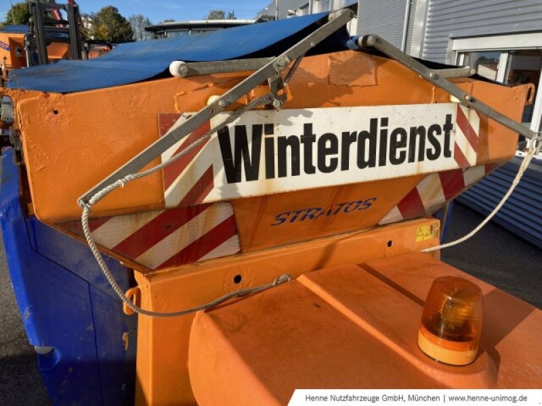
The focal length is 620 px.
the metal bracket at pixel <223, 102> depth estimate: 1.83 meters
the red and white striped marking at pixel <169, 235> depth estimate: 2.04 meters
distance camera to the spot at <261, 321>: 2.02 meters
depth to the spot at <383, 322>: 1.97 meters
